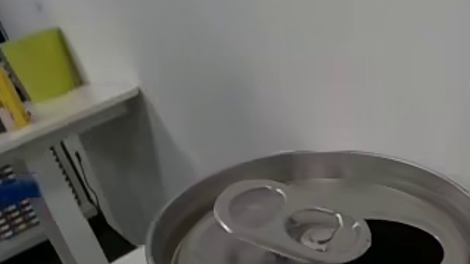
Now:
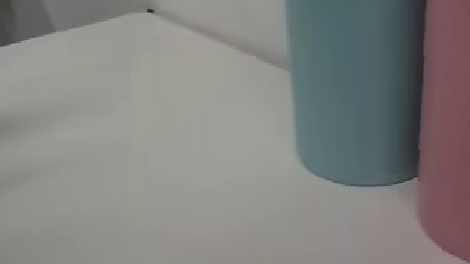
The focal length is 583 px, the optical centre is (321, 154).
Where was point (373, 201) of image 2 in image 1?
out of view
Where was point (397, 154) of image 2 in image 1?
out of view
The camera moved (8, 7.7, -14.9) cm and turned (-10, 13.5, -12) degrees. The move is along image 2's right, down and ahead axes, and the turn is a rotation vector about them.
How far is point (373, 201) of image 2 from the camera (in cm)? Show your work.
Match in image 1: out of view, so can't triangulate
Estimated depth: about 54.2 cm
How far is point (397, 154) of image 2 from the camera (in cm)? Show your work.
Match in image 1: out of view, so can't triangulate
Estimated depth: about 54.6 cm
